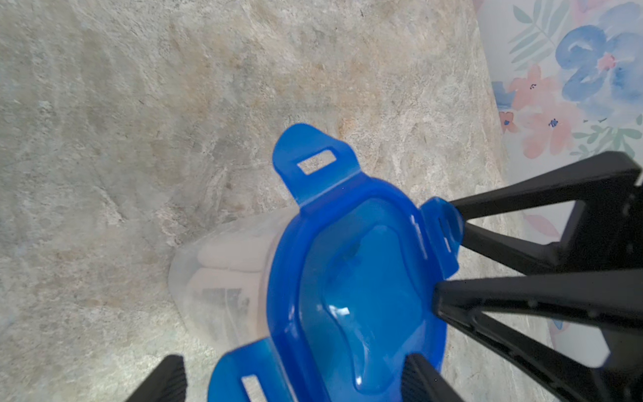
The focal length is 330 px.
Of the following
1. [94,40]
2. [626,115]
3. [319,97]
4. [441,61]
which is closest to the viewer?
[94,40]

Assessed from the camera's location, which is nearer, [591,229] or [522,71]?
[591,229]

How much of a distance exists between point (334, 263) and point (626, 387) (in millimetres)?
107

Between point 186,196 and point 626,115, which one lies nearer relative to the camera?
point 186,196

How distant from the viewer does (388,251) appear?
129 millimetres

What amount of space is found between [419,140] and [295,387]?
1.160ft

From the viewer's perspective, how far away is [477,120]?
0.512m

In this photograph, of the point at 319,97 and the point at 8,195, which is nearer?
the point at 8,195

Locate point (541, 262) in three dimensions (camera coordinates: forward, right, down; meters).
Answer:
(0.169, 0.104, 0.027)

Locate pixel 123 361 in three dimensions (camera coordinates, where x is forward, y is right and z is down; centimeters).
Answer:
(18.9, -11.5, 8.6)

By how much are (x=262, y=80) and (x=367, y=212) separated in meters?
0.189

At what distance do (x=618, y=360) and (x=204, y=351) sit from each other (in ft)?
0.676

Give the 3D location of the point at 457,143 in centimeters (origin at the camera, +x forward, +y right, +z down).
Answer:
(46.3, 18.3, -7.5)

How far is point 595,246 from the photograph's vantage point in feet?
0.525

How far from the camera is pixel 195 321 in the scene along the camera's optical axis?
0.633 ft

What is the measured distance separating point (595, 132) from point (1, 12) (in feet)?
2.272

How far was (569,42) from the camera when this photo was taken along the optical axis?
1.737 ft

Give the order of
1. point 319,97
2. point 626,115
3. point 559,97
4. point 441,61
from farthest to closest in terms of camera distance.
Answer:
point 559,97, point 626,115, point 441,61, point 319,97

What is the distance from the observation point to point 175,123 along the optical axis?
22.1cm

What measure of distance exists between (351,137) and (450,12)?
0.319 meters

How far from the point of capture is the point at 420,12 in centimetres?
44.9

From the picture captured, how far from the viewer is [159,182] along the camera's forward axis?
211mm

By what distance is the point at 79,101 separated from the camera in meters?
0.186
